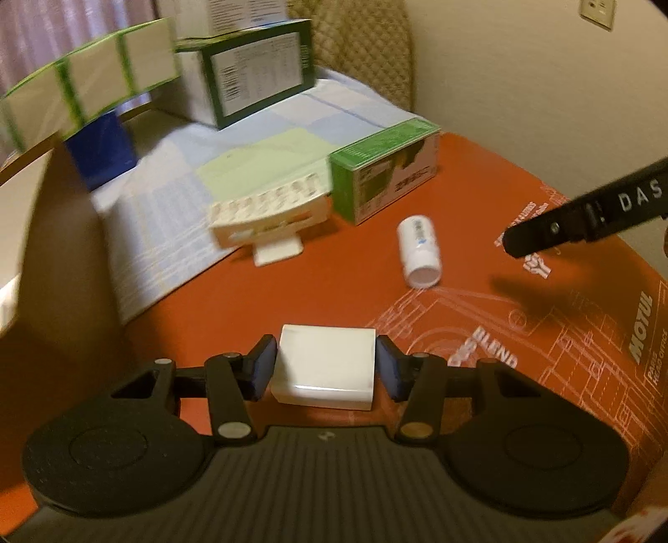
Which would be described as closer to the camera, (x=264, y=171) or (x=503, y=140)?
(x=264, y=171)

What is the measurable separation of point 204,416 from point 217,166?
264mm

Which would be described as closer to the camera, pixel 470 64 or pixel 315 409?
pixel 315 409

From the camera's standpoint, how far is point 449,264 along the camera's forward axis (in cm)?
22.3

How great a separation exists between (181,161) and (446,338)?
0.344 metres

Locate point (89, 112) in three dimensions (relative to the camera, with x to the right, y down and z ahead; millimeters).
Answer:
(-283, -183, 257)

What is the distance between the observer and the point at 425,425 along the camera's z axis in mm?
62

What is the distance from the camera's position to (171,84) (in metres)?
0.385

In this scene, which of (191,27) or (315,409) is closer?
(315,409)

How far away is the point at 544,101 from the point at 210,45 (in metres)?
0.749

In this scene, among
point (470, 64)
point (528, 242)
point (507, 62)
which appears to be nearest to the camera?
point (528, 242)

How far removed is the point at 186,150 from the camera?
0.356m

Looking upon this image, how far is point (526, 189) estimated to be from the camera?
0.282m

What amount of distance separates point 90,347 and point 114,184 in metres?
0.288

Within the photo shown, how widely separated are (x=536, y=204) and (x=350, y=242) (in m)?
0.205

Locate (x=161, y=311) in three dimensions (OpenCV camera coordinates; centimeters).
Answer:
(-12.4, 3.5, 20.9)

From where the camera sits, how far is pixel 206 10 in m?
0.290

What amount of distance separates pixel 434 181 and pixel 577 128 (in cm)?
61.6

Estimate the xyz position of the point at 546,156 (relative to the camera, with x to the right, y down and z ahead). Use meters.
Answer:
(0.585, -0.289, 0.640)

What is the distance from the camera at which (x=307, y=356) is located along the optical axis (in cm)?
14.6

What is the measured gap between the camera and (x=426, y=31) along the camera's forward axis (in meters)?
0.671

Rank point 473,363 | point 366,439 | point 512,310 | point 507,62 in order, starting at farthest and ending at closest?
point 507,62, point 512,310, point 473,363, point 366,439

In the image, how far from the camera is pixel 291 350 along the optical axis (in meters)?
0.149
